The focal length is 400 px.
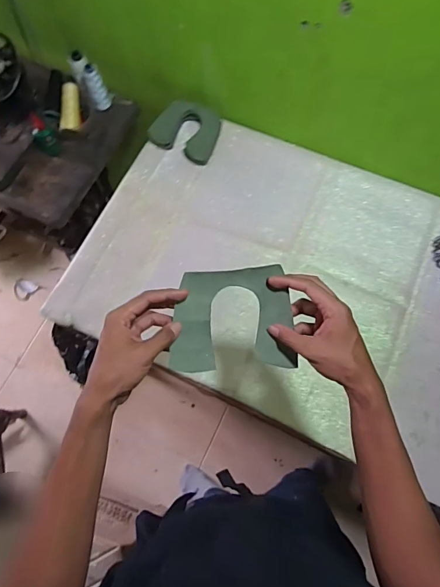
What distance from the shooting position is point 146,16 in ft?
2.768

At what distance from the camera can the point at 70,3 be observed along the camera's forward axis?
90.7cm

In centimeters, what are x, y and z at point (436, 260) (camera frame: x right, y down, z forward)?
(45.4, -6.9, 85.3)

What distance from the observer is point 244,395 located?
2.553ft

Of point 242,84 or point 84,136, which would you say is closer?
point 242,84

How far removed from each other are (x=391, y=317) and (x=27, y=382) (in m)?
1.323

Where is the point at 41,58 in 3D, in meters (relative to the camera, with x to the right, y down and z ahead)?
(-0.476, -0.624, 1.046)

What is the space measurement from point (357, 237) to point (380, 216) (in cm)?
8.0

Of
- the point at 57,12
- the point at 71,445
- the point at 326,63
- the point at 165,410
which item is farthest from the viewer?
the point at 165,410

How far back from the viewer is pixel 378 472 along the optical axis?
42.7 cm

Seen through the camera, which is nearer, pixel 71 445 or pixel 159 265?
pixel 71 445

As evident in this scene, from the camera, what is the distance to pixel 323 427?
763 millimetres

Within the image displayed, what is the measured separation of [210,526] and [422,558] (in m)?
0.210

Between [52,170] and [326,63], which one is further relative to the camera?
[52,170]

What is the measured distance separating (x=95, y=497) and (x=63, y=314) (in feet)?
1.624

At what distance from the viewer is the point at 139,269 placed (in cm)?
87.2

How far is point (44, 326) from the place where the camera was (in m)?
1.578

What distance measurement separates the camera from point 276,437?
1.450m

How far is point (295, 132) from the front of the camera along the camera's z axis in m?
0.946

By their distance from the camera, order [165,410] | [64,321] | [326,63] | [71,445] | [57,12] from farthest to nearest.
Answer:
1. [165,410]
2. [57,12]
3. [64,321]
4. [326,63]
5. [71,445]

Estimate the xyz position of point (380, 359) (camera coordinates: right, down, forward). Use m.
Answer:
(0.313, 0.128, 0.790)

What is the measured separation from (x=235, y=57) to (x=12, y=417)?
4.486 feet

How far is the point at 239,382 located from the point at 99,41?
893 mm
